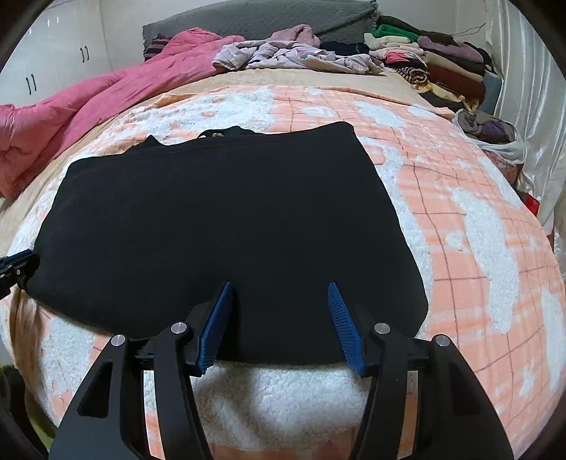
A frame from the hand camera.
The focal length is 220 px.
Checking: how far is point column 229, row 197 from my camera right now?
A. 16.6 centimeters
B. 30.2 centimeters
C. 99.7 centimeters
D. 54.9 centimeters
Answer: A
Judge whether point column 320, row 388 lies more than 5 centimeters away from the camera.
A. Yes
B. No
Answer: A
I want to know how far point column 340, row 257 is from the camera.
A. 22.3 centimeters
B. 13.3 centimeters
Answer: B
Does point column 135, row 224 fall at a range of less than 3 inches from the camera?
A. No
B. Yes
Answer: A
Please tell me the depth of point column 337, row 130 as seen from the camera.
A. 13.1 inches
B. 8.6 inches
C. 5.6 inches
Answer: B
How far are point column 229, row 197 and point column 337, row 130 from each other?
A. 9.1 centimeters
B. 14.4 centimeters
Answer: B
